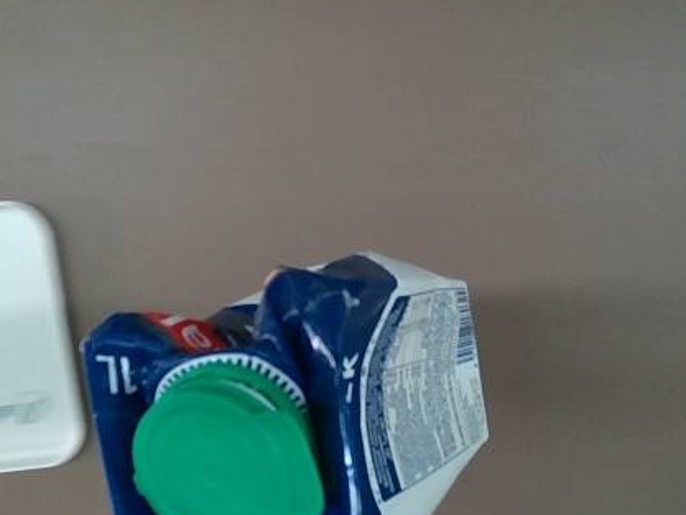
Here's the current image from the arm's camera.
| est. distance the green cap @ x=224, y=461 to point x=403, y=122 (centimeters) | 43.9 |
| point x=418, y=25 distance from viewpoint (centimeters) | 49.8 |
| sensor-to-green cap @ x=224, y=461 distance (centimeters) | 9.3 |
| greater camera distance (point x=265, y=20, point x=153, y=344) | point x=265, y=20 |
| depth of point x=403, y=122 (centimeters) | 50.5 |
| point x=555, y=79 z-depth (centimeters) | 50.6 |
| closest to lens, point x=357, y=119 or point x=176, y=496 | point x=176, y=496 |
